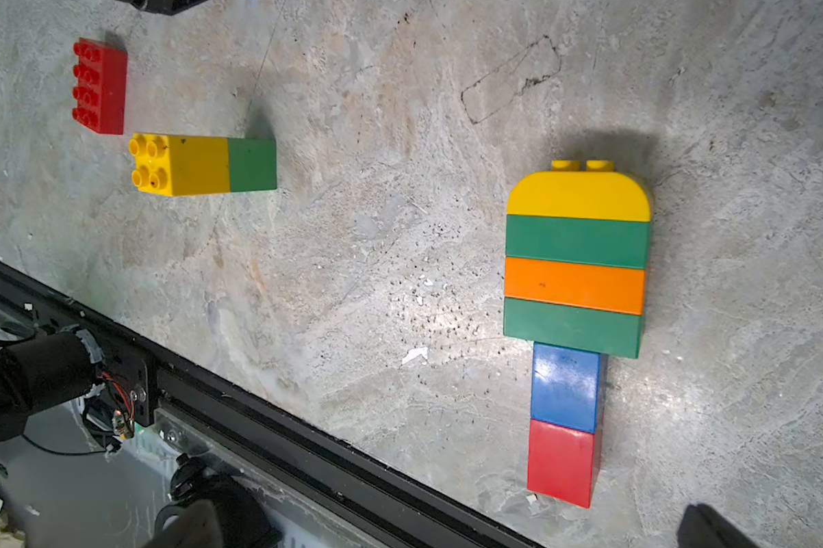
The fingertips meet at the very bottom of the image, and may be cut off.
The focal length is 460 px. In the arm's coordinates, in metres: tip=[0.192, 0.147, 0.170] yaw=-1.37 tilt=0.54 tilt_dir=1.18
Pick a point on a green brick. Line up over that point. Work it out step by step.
Green brick: at (597, 331)
Where the gripper would land: (575, 339)
Offset right in the image ≈ 0.009 m
Offset up in the image ≈ 0.005 m
Image right, in the arm's axes = (cos(yaw), sin(yaw)) = (cos(-1.37), sin(-1.37)) = (0.199, -0.980)
Image up, in the arm's axes = (-sin(yaw), cos(yaw)) = (0.980, 0.199)
Move = offset right × image right + offset up × image up = 0.009 × (0.199, -0.980) + 0.005 × (0.980, 0.199) = (0.007, -0.008) m
Target = tip + move = (0.192, 0.147) + (0.007, -0.008) = (0.199, 0.139) m
Length of the move = √(0.007² + (-0.008)²) = 0.011 m
Lined up already (within 0.02 m)? 0.011 < 0.02, so yes
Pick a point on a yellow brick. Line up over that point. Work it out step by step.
Yellow brick: at (181, 165)
Where the gripper would land: (575, 339)
Offset right in the image ≈ -0.218 m
Offset up in the image ≈ 0.075 m
Image right, in the arm's axes = (cos(yaw), sin(yaw)) = (cos(-1.37), sin(-1.37)) = (0.199, -0.980)
Image up, in the arm's axes = (-sin(yaw), cos(yaw)) = (0.980, 0.199)
Move = offset right × image right + offset up × image up = -0.218 × (0.199, -0.980) + 0.075 × (0.980, 0.199) = (0.030, 0.229) m
Target = tip + move = (0.192, 0.147) + (0.030, 0.229) = (0.222, 0.376) m
Length of the move = √(0.030² + 0.229²) = 0.231 m
Lined up already (within 0.02 m)? 0.231 ≥ 0.02, so no
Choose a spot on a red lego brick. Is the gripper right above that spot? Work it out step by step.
Red lego brick: at (99, 72)
Where the gripper would land: (575, 339)
Offset right in the image ≈ -0.379 m
Offset up in the image ≈ 0.145 m
Image right, in the arm's axes = (cos(yaw), sin(yaw)) = (cos(-1.37), sin(-1.37)) = (0.199, -0.980)
Image up, in the arm's axes = (-sin(yaw), cos(yaw)) = (0.980, 0.199)
Move = offset right × image right + offset up × image up = -0.379 × (0.199, -0.980) + 0.145 × (0.980, 0.199) = (0.067, 0.400) m
Target = tip + move = (0.192, 0.147) + (0.067, 0.400) = (0.259, 0.547) m
Length of the move = √(0.067² + 0.400²) = 0.406 m
Lined up (within 0.02 m)? 0.406 ≥ 0.02, so no
